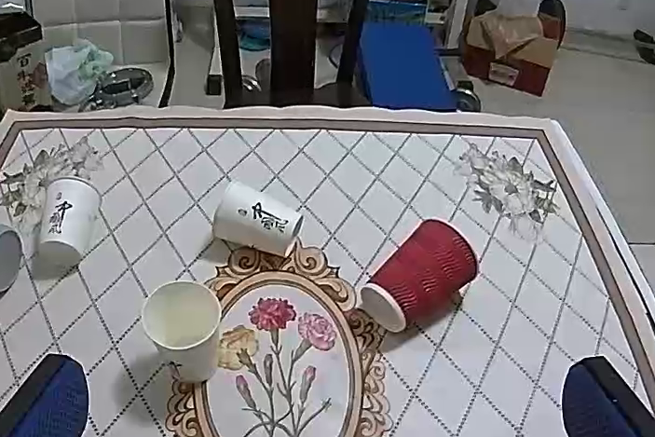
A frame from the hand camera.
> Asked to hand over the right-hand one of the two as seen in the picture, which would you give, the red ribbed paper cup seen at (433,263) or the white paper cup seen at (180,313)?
The red ribbed paper cup.
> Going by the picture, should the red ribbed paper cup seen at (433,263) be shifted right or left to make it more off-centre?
Right.
